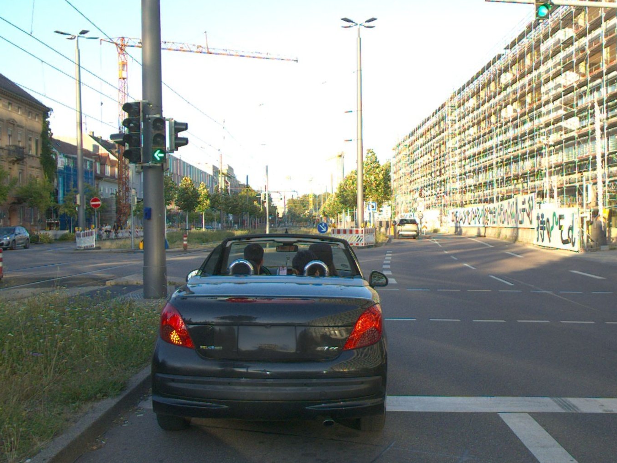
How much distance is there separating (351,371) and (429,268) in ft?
63.1

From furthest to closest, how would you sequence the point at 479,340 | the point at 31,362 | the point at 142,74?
the point at 142,74 > the point at 479,340 > the point at 31,362

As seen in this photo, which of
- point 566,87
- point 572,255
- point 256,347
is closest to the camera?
point 256,347

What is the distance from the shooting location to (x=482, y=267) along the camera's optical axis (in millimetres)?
24643

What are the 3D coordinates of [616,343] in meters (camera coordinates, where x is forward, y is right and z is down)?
(9.29, 3.93, 1.37)

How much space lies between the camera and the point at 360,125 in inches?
1662

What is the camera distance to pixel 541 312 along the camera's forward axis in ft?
41.2

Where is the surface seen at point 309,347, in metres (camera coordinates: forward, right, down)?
(4.88, 0.01, 0.73)

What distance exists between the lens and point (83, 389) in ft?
19.9

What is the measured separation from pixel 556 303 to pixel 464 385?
8.00 m

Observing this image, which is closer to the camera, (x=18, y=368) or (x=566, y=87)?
(x=18, y=368)

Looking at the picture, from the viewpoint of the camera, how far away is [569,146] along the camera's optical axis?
6749cm

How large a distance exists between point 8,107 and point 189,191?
24716mm

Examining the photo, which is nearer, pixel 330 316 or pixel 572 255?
pixel 330 316

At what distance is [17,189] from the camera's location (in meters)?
74.8

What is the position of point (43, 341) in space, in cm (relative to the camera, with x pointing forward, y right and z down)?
(737, -259, 103)

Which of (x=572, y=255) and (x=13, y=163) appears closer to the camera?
(x=572, y=255)

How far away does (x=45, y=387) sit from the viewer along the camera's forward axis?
643 centimetres

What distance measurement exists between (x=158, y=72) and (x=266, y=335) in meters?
10.1

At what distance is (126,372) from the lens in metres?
7.01

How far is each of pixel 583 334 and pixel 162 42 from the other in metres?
9.08

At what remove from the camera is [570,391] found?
6.68 metres

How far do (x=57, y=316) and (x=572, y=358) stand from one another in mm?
5915
